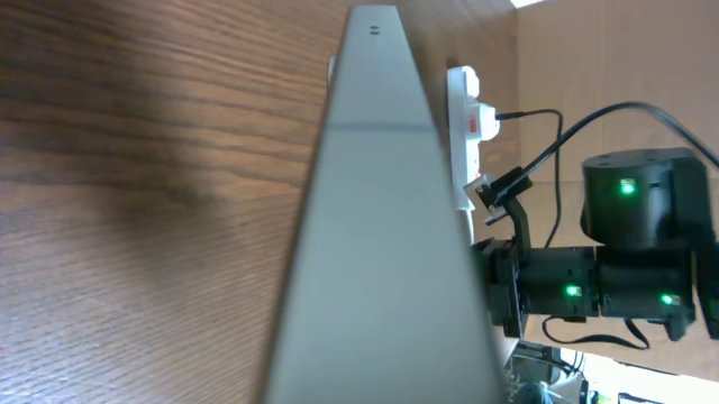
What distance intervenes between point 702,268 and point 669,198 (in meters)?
0.05

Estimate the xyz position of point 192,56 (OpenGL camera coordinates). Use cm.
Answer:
(-10.1, 8.7, -21.5)

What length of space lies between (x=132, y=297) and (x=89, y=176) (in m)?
0.07

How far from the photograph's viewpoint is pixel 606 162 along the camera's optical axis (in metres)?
0.25

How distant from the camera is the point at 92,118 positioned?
0.17m

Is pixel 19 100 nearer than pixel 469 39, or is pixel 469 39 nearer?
pixel 19 100

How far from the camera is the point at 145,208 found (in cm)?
19.5

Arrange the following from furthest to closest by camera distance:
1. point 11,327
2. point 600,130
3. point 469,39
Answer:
point 600,130, point 469,39, point 11,327

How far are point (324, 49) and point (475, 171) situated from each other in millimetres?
328

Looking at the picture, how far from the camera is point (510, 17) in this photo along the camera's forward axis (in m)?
0.82

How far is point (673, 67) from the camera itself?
71.5cm

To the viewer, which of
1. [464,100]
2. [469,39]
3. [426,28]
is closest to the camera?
[426,28]

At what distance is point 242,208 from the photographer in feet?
0.80

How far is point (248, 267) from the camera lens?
9.85 inches

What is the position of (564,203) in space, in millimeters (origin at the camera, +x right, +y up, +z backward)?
(485, -3, -870)

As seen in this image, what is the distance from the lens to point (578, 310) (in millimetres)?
270

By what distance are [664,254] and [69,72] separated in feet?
1.17

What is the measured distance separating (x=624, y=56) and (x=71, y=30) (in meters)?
0.93

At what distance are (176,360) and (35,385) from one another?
0.06 metres

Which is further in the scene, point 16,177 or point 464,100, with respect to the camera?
point 464,100

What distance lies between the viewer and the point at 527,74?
0.88m

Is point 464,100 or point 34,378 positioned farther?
point 464,100

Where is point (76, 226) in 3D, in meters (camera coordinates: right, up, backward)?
(-0.135, -0.011, -0.170)
